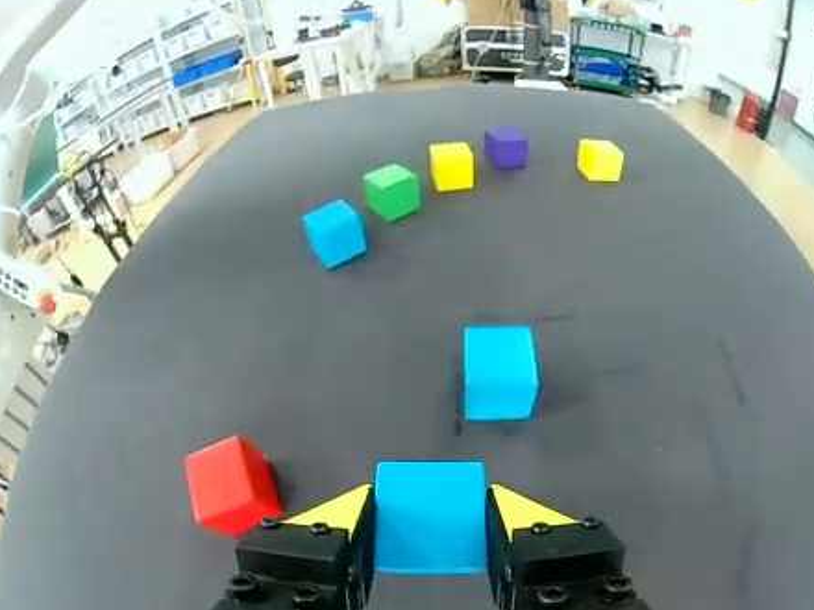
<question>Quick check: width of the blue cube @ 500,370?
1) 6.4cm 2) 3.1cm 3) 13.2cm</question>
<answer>2</answer>
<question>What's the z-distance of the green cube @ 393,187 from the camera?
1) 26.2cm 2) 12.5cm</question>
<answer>1</answer>
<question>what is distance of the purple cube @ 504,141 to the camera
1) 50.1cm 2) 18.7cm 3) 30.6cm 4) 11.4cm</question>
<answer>3</answer>
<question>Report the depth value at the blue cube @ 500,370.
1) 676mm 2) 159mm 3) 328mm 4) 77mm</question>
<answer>2</answer>
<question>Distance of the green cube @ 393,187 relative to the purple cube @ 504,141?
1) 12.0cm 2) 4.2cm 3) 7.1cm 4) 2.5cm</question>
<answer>1</answer>
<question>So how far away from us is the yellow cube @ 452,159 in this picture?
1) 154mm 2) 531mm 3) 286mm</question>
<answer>3</answer>
